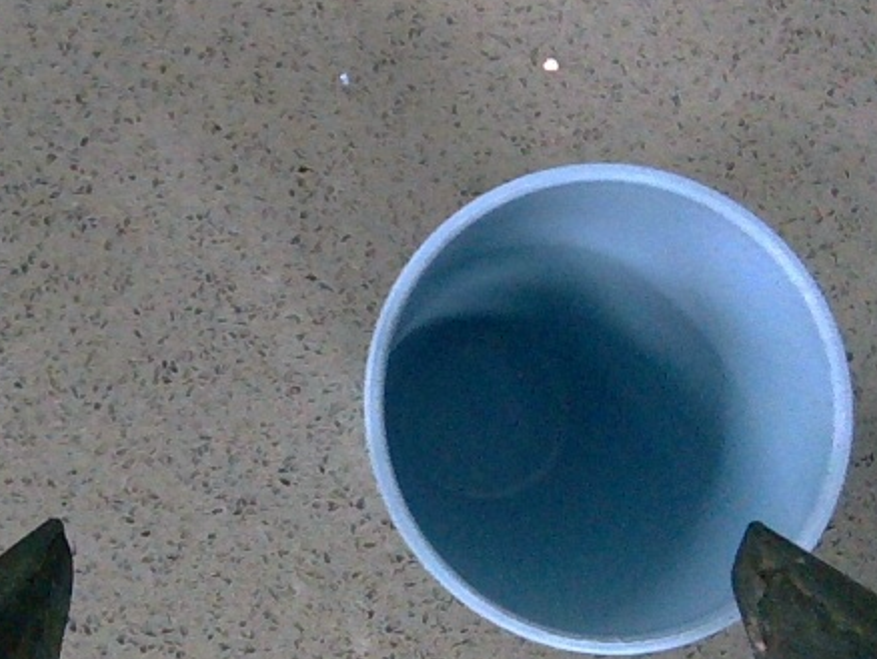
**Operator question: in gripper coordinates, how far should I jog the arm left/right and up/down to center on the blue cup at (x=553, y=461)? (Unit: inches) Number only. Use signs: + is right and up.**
[2.2, -2.5]

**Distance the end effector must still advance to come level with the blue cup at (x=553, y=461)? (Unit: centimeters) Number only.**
10.6

